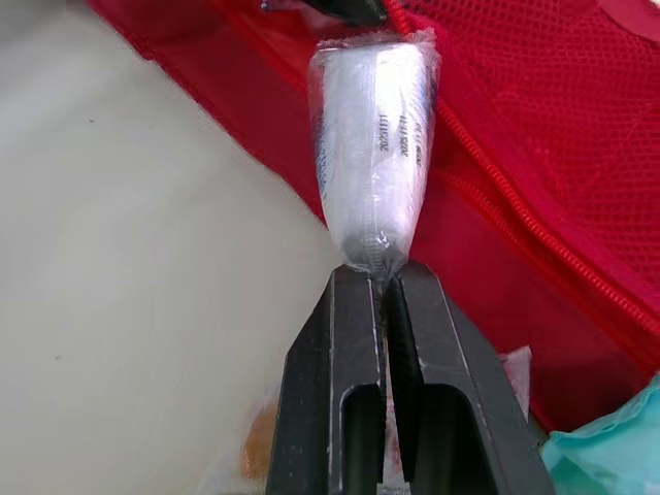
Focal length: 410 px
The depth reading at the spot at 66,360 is 0.12 m.
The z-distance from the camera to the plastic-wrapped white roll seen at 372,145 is 0.09 m.
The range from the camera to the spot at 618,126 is 0.13 m.
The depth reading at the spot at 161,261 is 0.14 m.
